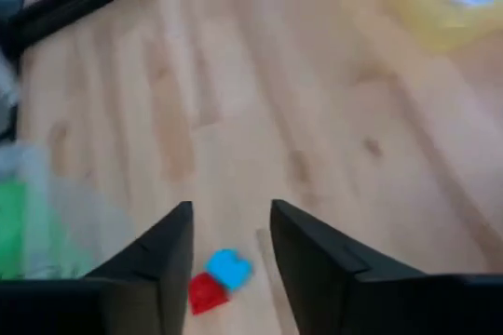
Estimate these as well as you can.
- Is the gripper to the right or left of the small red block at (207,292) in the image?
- Right
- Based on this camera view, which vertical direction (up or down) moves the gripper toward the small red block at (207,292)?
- Down
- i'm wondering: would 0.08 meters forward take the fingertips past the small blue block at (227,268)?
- Nope
